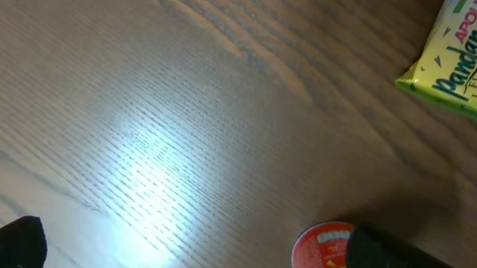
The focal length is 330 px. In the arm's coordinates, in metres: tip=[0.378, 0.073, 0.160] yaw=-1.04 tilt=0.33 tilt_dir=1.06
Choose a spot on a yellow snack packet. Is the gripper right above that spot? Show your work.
Yellow snack packet: pixel (449, 77)
Where the gripper would land: (229, 125)
Error right in the image ~ 0.139 m
Error up in the image ~ 0.041 m
Image right, in the arm's axes = (cos(yaw), sin(yaw)) = (cos(-1.04), sin(-1.04)) = (0.506, -0.862)
Image up, in the arm's axes = (-sin(yaw), cos(yaw)) = (0.862, 0.506)
Move = error right * image right + error up * image up = 0.139 * (0.506, -0.862) + 0.041 * (0.862, 0.506) = (0.106, -0.099) m
Goal = tip + move = (0.378, 0.073) + (0.106, -0.099) = (0.484, -0.026) m
Distance to move = sqrt(0.106**2 + (-0.099)**2) = 0.145 m
Lined up (within 0.02 m)? 0.145 >= 0.02, so no
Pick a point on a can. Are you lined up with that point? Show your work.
Can: pixel (320, 246)
Where the gripper would land: (229, 125)
Error right in the image ~ 0.069 m
Error up in the image ~ -0.080 m
Image right, in the arm's axes = (cos(yaw), sin(yaw)) = (cos(-1.04), sin(-1.04)) = (0.506, -0.862)
Image up, in the arm's axes = (-sin(yaw), cos(yaw)) = (0.862, 0.506)
Move = error right * image right + error up * image up = 0.069 * (0.506, -0.862) + (-0.080) * (0.862, 0.506) = (-0.034, -0.100) m
Goal = tip + move = (0.378, 0.073) + (-0.034, -0.100) = (0.344, -0.027) m
Distance to move = sqrt((-0.034)**2 + (-0.100)**2) = 0.106 m
Lined up (within 0.02 m)? 0.106 >= 0.02, so no
